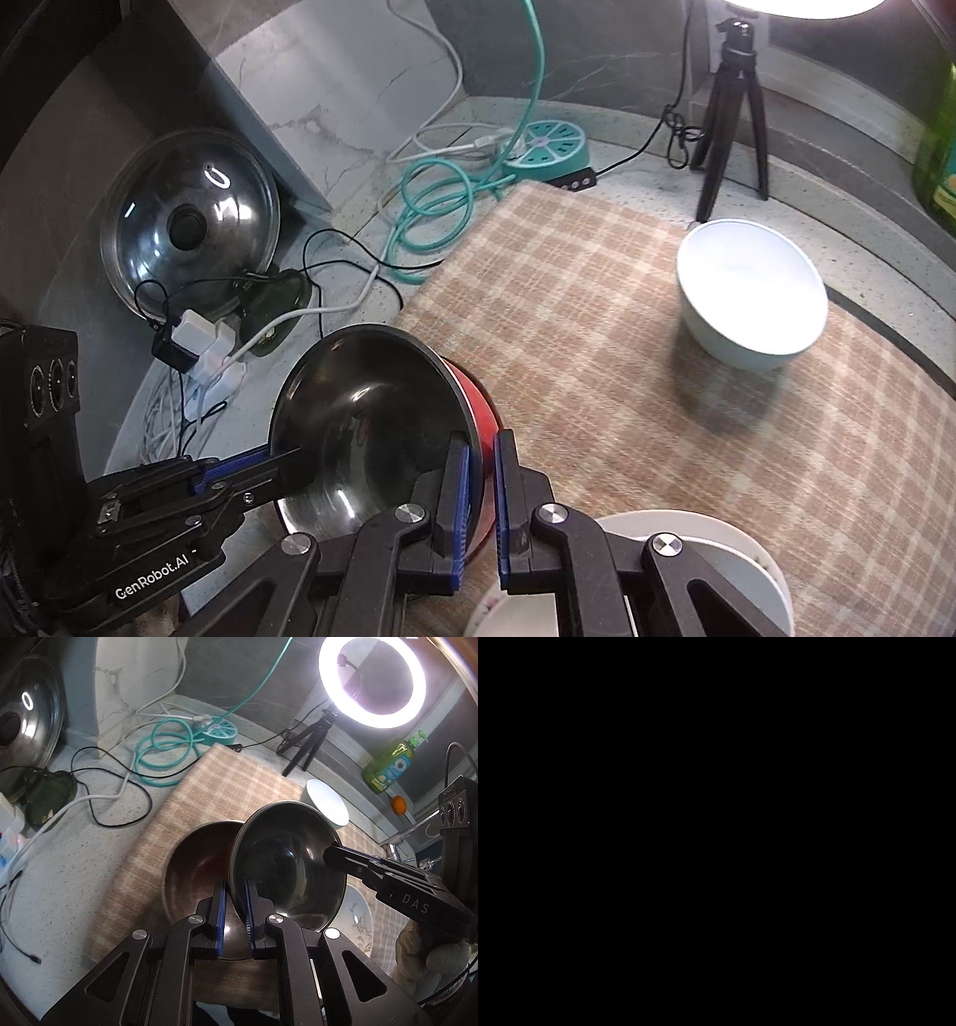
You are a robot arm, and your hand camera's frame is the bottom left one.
Range to the white bowl at 328,805, in centimetres? A rough figure will do. Answer in JSON.
Answer: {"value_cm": 31}
Range to point 175,684, in centimetres? A rough figure will do. Answer in JSON.
Answer: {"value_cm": 37}
Range to the tripod at 322,727, in centimetres? A rough figure will do. Answer in JSON.
Answer: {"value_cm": 33}
Range to point 376,806, in centimetres? A rough figure will do. Answer in JSON.
Answer: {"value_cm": 50}
Range to point 272,740, in centimetres? A rough figure will do. Answer in JSON.
Answer: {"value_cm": 46}
